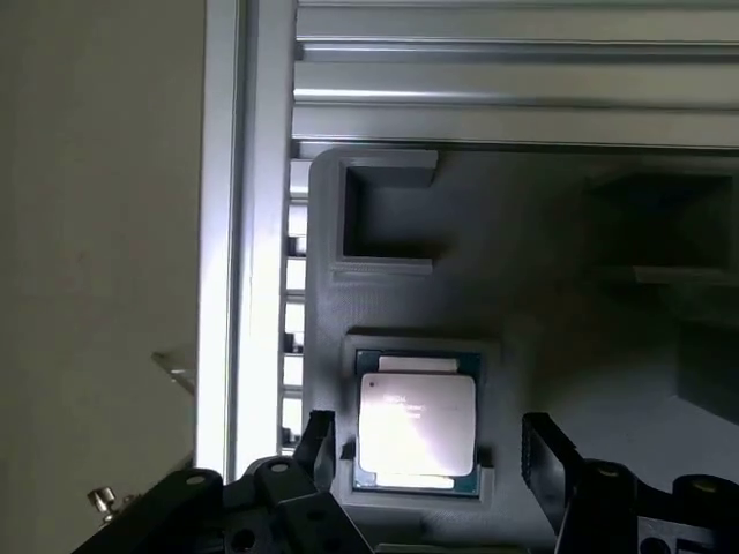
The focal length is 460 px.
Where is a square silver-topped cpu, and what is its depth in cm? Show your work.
Pixel: (417, 416)
Edge pixels: (359, 421), (474, 425)
Apparent size = √((474 − 359)² + (425 − 421)²) = 115 px
Actual size ≈ 4.1 cm
Depth = focal length × actual size / apparent size = 460 × 4.1 / 115 = 16.4 cm
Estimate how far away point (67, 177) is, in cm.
105.2
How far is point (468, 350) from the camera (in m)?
0.165
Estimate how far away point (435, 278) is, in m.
0.173
